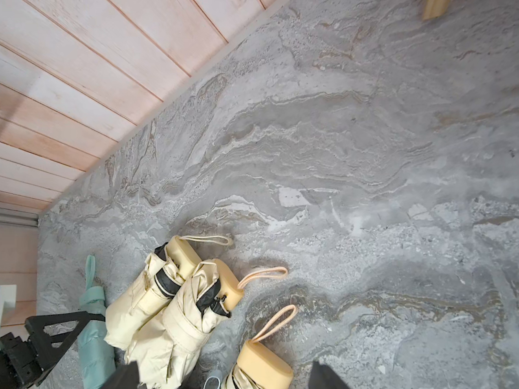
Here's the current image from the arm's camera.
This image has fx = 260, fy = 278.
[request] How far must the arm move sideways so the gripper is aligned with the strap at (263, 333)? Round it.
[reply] Right 4 cm
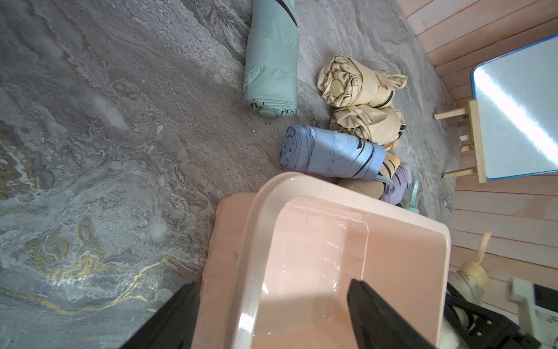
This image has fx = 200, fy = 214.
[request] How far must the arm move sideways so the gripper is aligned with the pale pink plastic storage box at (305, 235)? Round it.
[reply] Right 5 cm
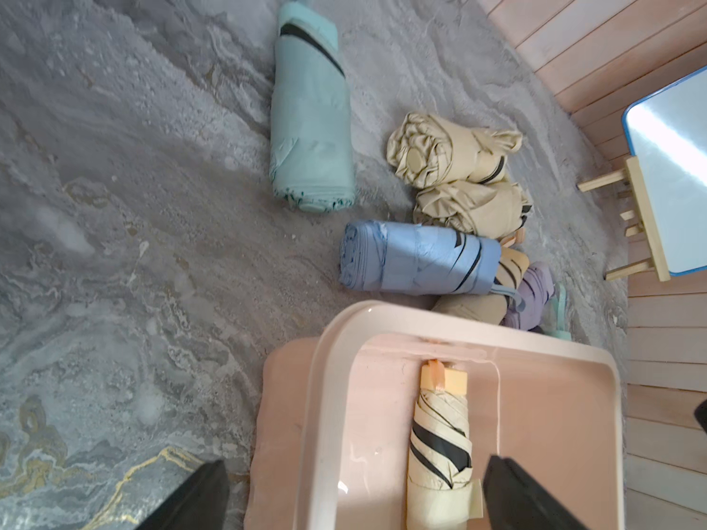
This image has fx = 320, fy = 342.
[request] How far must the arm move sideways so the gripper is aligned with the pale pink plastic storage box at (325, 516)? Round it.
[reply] Left 1 cm
